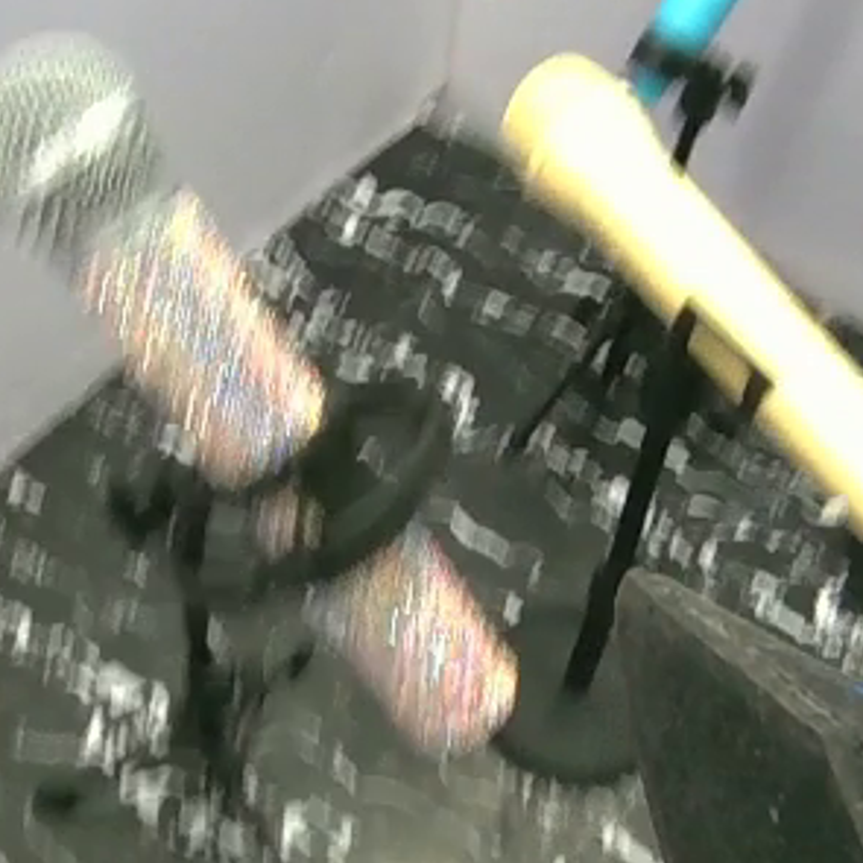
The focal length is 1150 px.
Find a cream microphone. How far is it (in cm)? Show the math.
Position in the image: (589, 153)
Endpoints: (694, 354), (780, 283)
Span in the image = √((780 − 694)² + (354 − 283)²) = 112 px
Real span ≈ 3.9 cm
Depth = focal length × real span / span in the image = 1150 × 3.9 / 112 = 40.0 cm
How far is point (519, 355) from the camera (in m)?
0.861
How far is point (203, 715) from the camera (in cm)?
55.9
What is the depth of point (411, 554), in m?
0.344
